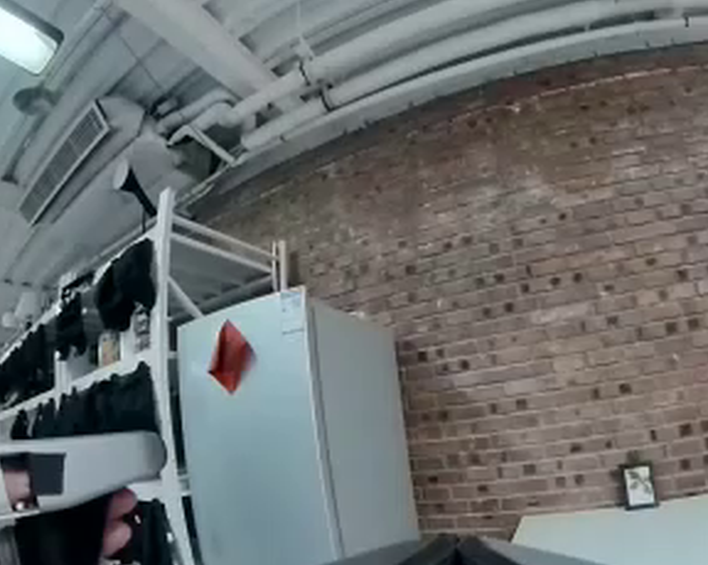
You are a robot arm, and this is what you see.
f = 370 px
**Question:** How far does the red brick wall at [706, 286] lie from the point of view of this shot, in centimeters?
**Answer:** 86.0 cm

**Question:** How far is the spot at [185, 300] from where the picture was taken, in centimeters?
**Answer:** 122.7 cm

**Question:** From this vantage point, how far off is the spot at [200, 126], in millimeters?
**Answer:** 1717 mm

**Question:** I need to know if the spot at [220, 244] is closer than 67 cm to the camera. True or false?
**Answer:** False

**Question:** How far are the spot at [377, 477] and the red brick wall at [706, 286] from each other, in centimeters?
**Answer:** 121.4 cm

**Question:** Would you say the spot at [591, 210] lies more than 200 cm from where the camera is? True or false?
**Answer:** False

